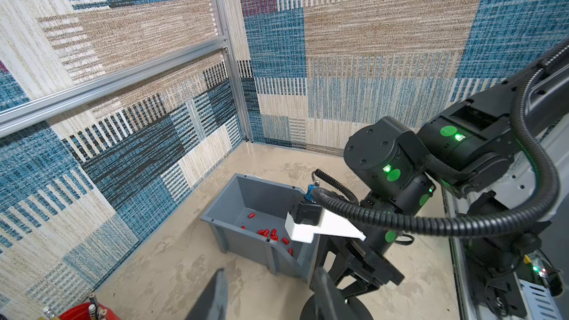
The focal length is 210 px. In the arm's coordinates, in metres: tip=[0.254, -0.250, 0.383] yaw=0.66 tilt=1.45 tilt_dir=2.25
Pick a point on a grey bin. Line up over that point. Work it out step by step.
Grey bin: at (241, 248)
Going straight down, the gripper lands: below the picture
Error right in the picture ≈ -0.123 m
Error up in the picture ≈ 0.242 m
Picture right, in the arm's axes = (cos(yaw), sin(yaw)) = (cos(0.66), sin(0.66)) = (0.790, 0.613)
Picture up, in the arm's axes = (-sin(yaw), cos(yaw)) = (-0.613, 0.790)
Move = error right * picture right + error up * picture up = -0.123 * (0.790, 0.613) + 0.242 * (-0.613, 0.790) = (-0.246, 0.116) m
New position = tip + move = (0.254, -0.250) + (-0.246, 0.116) = (0.008, -0.134) m
Length of the move = sqrt((-0.246)^2 + 0.116^2) = 0.272 m
Lined up before the move (within 0.02 m)? 0.272 >= 0.02, so no
